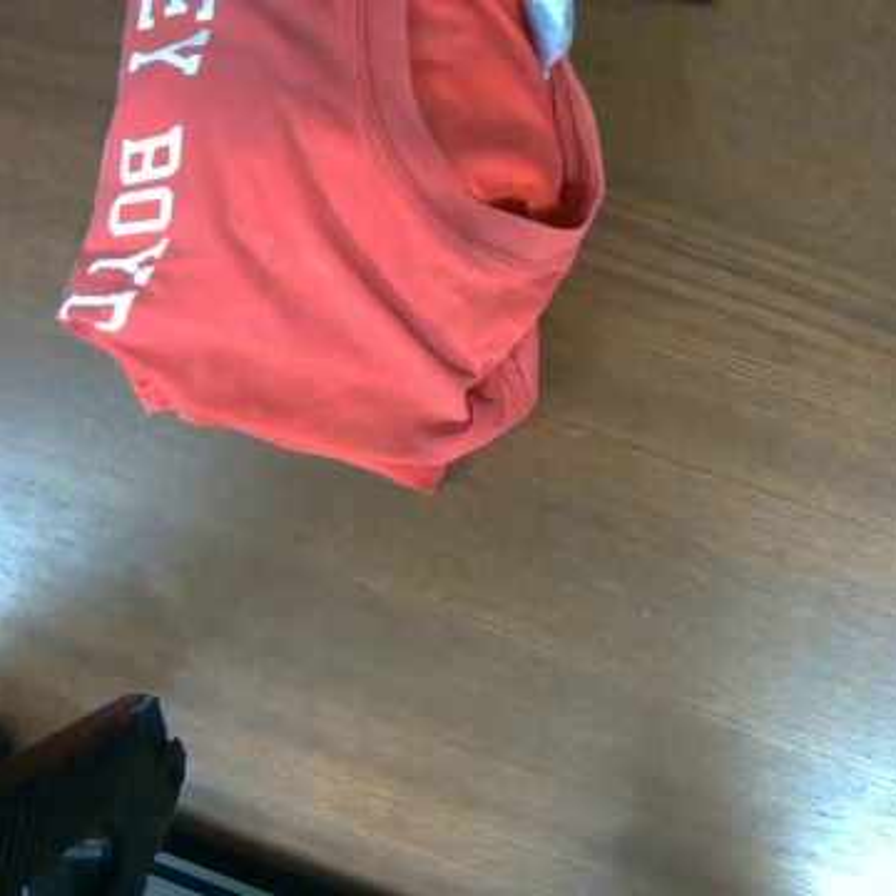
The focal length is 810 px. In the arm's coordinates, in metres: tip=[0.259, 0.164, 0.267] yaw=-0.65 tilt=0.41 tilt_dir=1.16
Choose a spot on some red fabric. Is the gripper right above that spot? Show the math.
Red fabric: pixel (334, 240)
Where the gripper would land: (612, 505)
Error right in the image ≈ -0.109 m
Error up in the image ≈ 0.110 m
Image right, in the arm's axes = (cos(yaw), sin(yaw)) = (cos(-0.65), sin(-0.65)) = (0.796, -0.605)
Image up, in the arm's axes = (-sin(yaw), cos(yaw)) = (0.605, 0.796)
Move = error right × image right + error up × image up = -0.109 × (0.796, -0.605) + 0.110 × (0.605, 0.796) = (-0.020, 0.154) m
Goal = tip + move = (0.259, 0.164) + (-0.020, 0.154) = (0.239, 0.318) m
Length of the move = √((-0.020)² + 0.154²) = 0.155 m
Lined up (within 0.02 m)? 0.155 ≥ 0.02, so no
